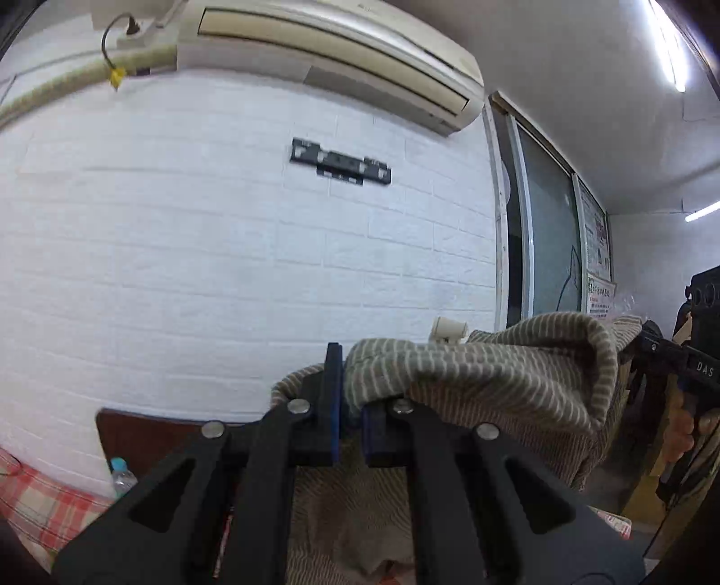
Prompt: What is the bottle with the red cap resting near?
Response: The bottle's cap is blue, not red; it's near the plaid fabric.

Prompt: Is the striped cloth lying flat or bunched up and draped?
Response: The striped cloth is bunched up and draped, not lying flat.

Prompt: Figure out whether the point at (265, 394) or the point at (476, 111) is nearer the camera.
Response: The point at (265, 394), by the look of it.

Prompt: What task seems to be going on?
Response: Handling or folding a striped cloth

